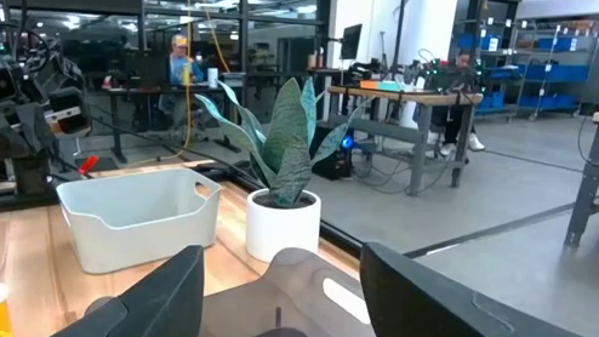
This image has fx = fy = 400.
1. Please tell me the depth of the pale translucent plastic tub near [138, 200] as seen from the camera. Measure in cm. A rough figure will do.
approximately 60 centimetres
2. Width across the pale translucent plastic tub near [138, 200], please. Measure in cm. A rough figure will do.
approximately 18 centimetres
